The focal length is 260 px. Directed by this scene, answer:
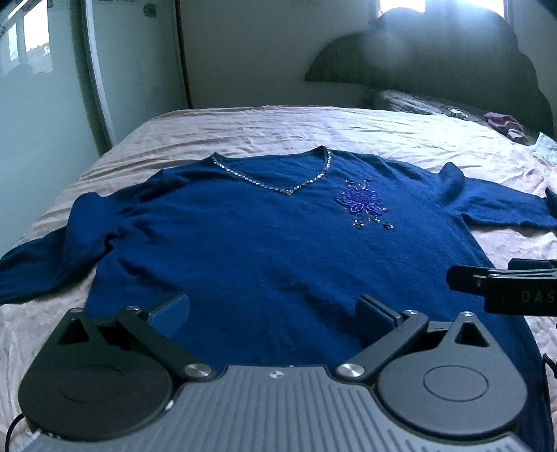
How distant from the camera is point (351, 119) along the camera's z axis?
21.91 inches

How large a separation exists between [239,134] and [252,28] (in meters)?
1.193

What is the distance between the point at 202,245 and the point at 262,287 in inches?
3.18

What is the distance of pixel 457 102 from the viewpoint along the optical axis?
1215 millimetres

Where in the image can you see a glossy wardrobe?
[43, 86]

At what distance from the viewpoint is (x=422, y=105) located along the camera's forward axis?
907 millimetres

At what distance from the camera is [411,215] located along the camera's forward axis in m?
0.286

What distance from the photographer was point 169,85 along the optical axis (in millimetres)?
1228

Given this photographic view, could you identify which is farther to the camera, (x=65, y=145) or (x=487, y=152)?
(x=65, y=145)

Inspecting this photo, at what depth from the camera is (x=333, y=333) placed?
0.175 m

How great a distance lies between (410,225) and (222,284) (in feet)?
0.695

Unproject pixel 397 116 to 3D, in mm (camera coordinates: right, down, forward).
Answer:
(322, -297, 610)

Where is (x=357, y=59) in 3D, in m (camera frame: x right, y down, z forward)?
(0.450, -0.956, 1.224)

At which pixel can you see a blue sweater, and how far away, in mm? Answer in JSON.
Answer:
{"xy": [244, 244], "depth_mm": 251}

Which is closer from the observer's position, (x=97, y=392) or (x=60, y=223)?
(x=97, y=392)

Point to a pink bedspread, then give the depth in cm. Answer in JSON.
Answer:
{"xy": [278, 128], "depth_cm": 49.7}

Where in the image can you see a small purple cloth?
(503, 123)

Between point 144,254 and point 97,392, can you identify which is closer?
point 97,392

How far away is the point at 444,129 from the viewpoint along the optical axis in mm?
547

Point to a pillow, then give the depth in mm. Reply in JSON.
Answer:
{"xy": [418, 102], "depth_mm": 960}

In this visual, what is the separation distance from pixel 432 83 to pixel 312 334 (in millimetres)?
1669

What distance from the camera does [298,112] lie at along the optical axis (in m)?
0.605

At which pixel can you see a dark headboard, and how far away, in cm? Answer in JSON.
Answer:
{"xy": [437, 58], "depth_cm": 111.0}
